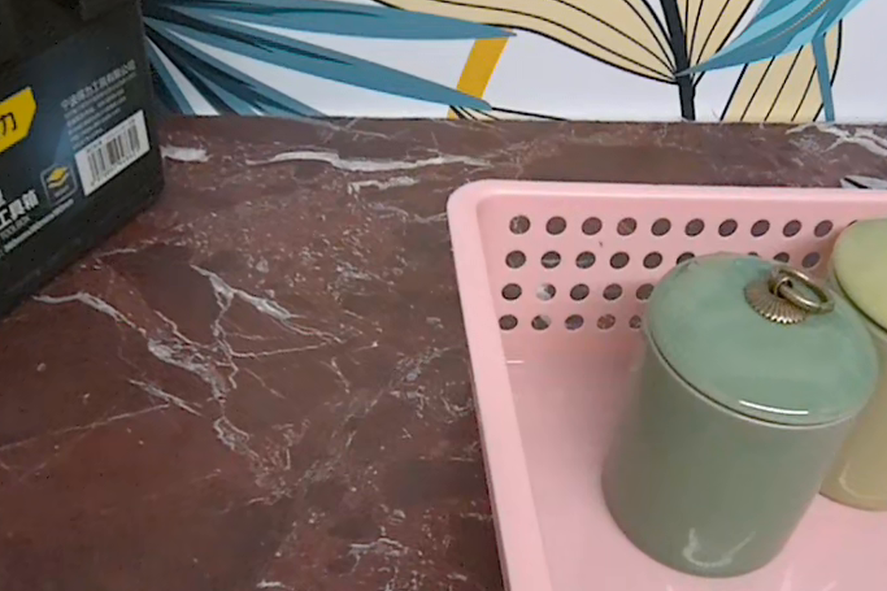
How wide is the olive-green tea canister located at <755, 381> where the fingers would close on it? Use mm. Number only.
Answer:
70
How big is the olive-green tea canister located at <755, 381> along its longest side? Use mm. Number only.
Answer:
108
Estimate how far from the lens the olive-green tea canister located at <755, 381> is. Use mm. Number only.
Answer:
275
